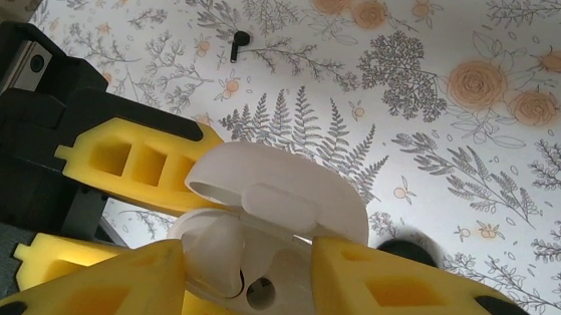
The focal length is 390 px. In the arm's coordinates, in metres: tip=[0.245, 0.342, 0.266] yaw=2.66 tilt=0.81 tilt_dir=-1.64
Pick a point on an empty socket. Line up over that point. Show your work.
Empty socket: at (260, 292)
Spot straight below the gripper: (247, 255)
Offset right in the image ≈ 0.001 m
Offset up in the image ≈ -0.008 m
Image right, in the arm's axes = (cos(yaw), sin(yaw)) = (cos(2.66), sin(2.66)) = (-0.886, 0.463)
Image up, in the arm's axes = (-sin(yaw), cos(yaw)) = (-0.463, -0.886)
Move = offset right × image right + offset up × image up = 0.001 × (-0.886, 0.463) + (-0.008) × (-0.463, -0.886) = (0.003, 0.008) m
Target = tip + move = (0.245, 0.342) + (0.003, 0.008) = (0.248, 0.350) m
Distance to move = √(0.003² + 0.008²) = 0.009 m
Lined up before the move (within 0.02 m)? 0.009 < 0.02, so yes
